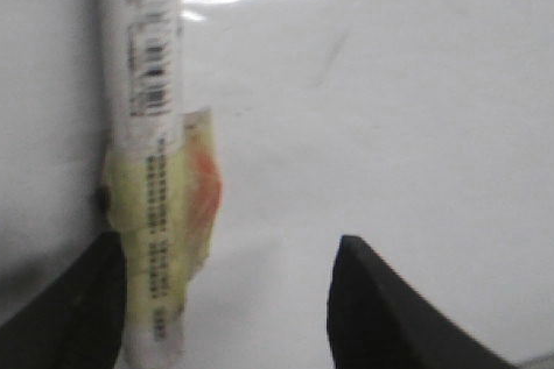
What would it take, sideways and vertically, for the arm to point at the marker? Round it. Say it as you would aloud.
Left one inch, up one inch.

